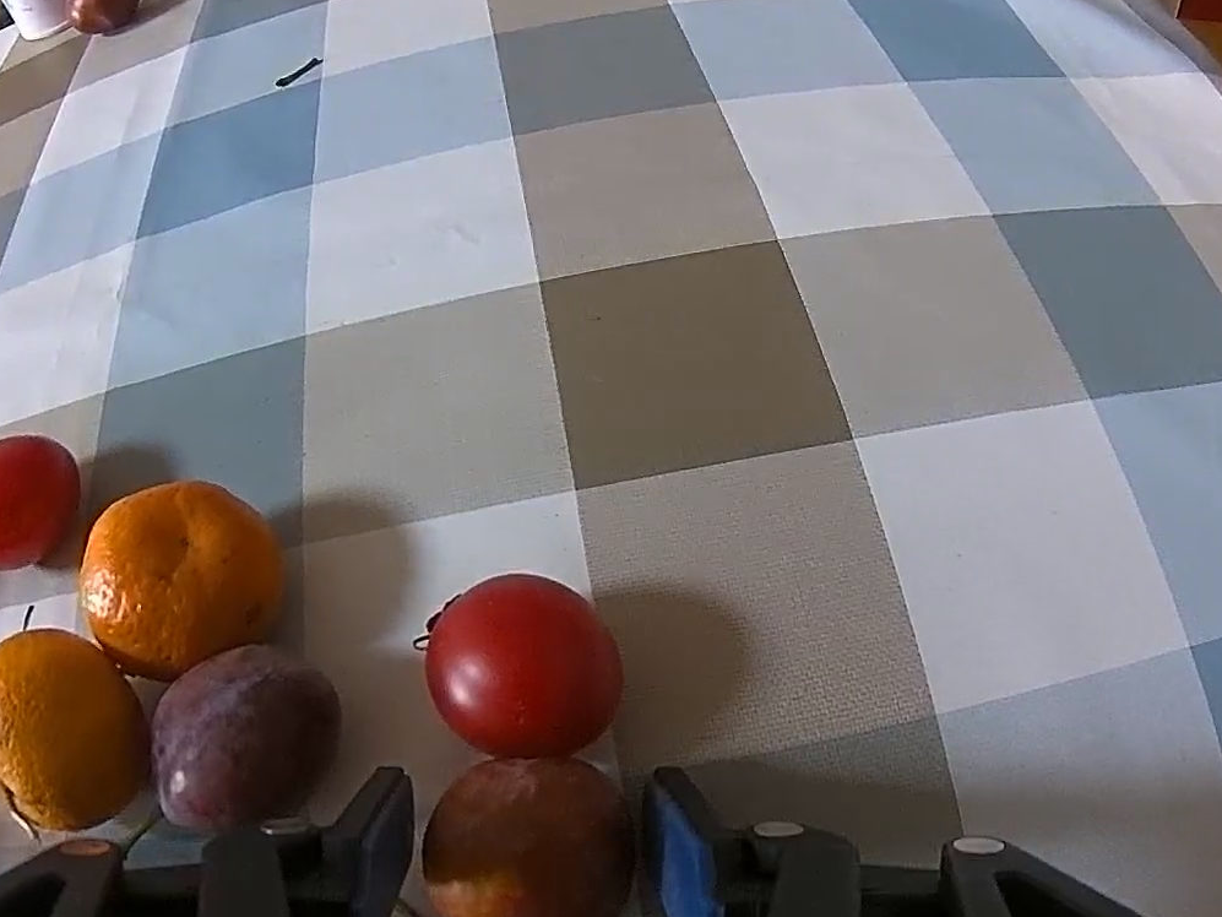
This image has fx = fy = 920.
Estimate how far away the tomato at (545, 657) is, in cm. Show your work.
True size ≈ 3.3 cm
Endpoints: (441, 720), (603, 623)
Apparent size = sqrt((603 - 441)^2 + (720 - 623)^2) = 189 px
Distance = focal length * true size / apparent size = 920 * 3.3 / 189 = 16.1 cm
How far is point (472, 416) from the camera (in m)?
0.212
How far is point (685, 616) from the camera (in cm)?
18.3
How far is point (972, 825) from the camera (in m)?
0.155
